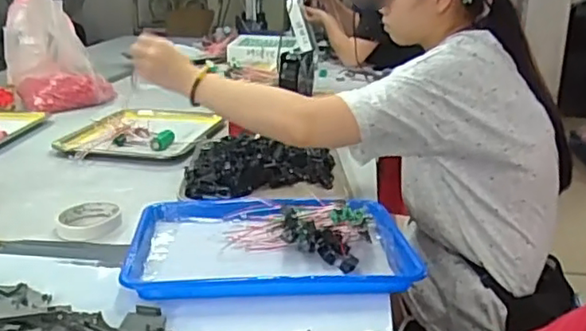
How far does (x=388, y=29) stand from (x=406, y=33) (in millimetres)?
35

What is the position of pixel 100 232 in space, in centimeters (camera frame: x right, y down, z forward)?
(-25.5, 8.8, 82.4)

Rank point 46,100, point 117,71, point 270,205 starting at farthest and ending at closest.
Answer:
point 117,71
point 46,100
point 270,205

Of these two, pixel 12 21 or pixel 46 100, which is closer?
pixel 46 100

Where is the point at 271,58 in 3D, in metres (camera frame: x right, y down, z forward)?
(-0.080, -0.391, 2.248)

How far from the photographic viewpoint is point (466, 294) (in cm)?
107.6

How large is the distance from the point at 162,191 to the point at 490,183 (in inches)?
21.82

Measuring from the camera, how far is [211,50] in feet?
8.059

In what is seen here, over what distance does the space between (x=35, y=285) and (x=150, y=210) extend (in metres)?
0.188

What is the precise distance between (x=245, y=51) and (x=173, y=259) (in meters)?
1.606

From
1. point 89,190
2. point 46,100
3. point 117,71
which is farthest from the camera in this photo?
point 117,71

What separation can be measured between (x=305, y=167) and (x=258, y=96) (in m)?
0.183

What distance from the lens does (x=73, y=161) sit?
112.6cm

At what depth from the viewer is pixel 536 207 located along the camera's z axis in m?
1.074

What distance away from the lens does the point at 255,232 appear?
80.4cm

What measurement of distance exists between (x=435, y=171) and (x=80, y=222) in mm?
577

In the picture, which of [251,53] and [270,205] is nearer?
[270,205]

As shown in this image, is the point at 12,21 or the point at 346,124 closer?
the point at 346,124

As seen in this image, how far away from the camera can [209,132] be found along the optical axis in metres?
1.267

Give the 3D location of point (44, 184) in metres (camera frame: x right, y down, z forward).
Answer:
(-0.418, 0.032, 1.043)

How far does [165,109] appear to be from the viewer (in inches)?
59.11

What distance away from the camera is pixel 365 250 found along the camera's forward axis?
0.784 meters

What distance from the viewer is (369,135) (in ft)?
3.169
